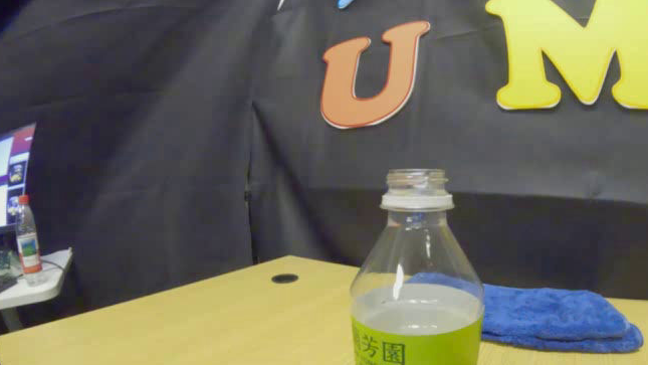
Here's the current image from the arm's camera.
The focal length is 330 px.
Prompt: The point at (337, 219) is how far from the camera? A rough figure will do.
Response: Maybe 32 inches.

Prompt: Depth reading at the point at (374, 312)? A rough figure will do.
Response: The camera is 5 inches from the point at (374, 312).

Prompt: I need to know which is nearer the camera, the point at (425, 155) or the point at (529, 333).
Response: The point at (529, 333), by the look of it.

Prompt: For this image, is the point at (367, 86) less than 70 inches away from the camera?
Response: yes

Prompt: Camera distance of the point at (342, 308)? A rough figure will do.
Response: 18 inches or so.

